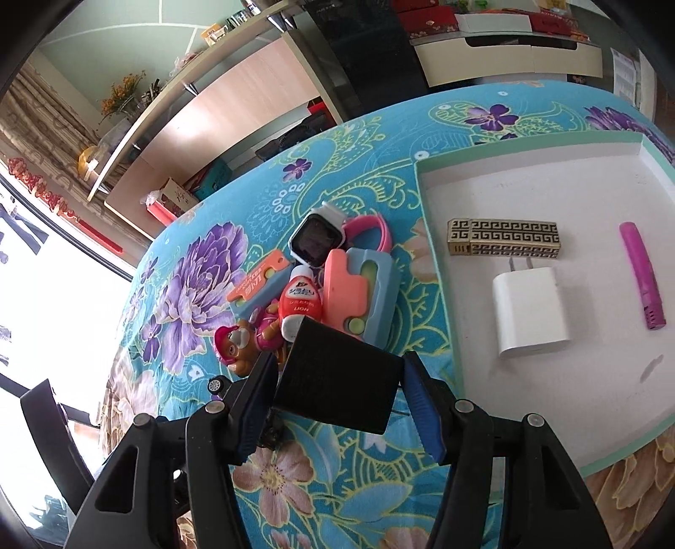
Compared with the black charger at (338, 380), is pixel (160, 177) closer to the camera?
No.
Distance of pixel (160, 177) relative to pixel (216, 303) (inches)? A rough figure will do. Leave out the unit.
63
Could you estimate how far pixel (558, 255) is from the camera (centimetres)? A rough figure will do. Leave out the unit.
12
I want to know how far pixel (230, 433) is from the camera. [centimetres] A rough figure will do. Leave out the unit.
7
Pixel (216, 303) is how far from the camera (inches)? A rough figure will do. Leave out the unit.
10
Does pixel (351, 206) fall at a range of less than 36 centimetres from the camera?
Yes.
